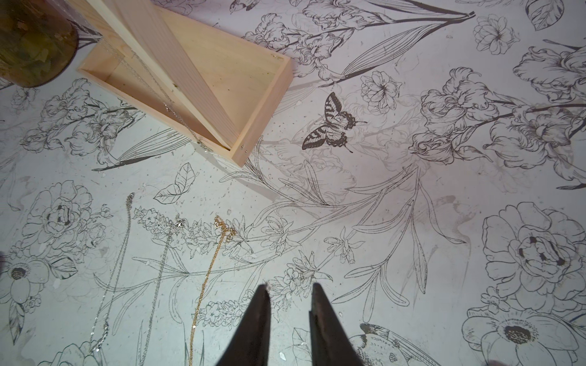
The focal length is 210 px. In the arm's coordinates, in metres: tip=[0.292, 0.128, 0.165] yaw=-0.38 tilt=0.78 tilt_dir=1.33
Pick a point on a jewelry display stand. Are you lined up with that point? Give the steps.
Jewelry display stand: pixel (186, 81)
Going straight down, the gripper lands at: (306, 268)
Error right in the picture ≈ -0.083 m
Error up in the picture ≈ 0.134 m
Picture right, in the arm's axes = (cos(yaw), sin(yaw)) = (cos(-0.38), sin(-0.38)) = (0.929, -0.371)
Picture up, in the arm's axes = (-sin(yaw), cos(yaw)) = (0.371, 0.929)
Move = error right · picture right + error up · picture up = -0.083 · (0.929, -0.371) + 0.134 · (0.371, 0.929) = (-0.027, 0.155) m
New position = tip + move = (0.292, 0.128) + (-0.027, 0.155) = (0.265, 0.283) m
Length of the move = √((-0.027)² + 0.155²) = 0.157 m
Lined up (within 0.02 m)? 0.157 ≥ 0.02, so no
